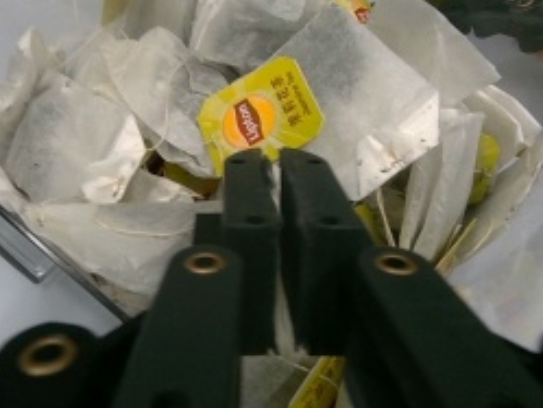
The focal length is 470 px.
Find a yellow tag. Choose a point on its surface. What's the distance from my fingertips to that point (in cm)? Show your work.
Where the fingertips would meet: at (267, 189), depth ≈ 11.2 cm
Yellow tag: at (260, 114), depth ≈ 12.7 cm
Ahead = object depth - fingertip depth = 12.7 - 11.2 = 1.5 cm
Right of the fingertips ≈ -0.1 cm
Down from the fingertips ≈ -1.9 cm
Distance = √(ahead² + right² + down²) = √(1.5² + (-0.1)² + (-1.9)²) = 2.4 cm
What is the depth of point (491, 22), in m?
0.177
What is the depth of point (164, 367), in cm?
5.1
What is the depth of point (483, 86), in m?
0.125
